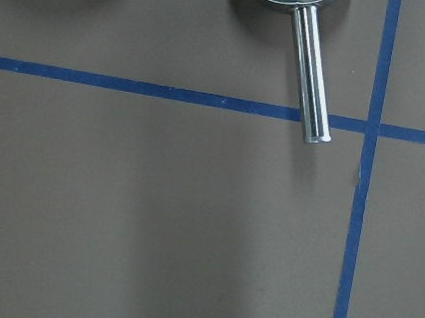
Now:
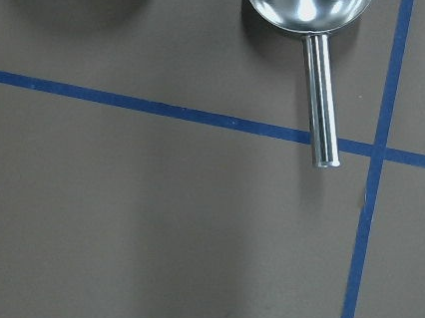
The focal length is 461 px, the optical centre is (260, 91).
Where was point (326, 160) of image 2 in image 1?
[317, 136]
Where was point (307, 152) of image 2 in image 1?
[299, 129]
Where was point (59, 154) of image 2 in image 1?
[45, 137]
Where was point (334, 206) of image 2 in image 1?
[328, 185]
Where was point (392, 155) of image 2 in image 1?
[386, 130]
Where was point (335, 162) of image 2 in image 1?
[326, 137]
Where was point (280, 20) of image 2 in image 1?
out of view
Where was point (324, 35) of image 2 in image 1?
[313, 6]
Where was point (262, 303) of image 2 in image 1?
[256, 284]
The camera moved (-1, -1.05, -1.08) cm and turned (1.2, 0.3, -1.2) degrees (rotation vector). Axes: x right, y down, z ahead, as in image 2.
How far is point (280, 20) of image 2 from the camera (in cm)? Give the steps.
Match in image 1: out of view, so can't triangulate
Estimated depth ≈ 34.2 cm
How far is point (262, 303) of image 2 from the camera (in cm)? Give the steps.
Match in image 1: (256, 284)
Lens distortion: small
Without the rotation = (256, 284) rotated by (-1.2, -0.3, 1.2) degrees = (249, 295)
Parallax in x = 249 - 262 = -13 px
Pixels from centre = 249 - 260 = -11 px
Depth = (focal length × move right - pixels from centre × move ahead) / parallax = (461 × (-1) - (-11) × (-1.08)) / (-13) = (-461 - 11.88) / (-13) = -472.88 / (-13) = 36.4 cm
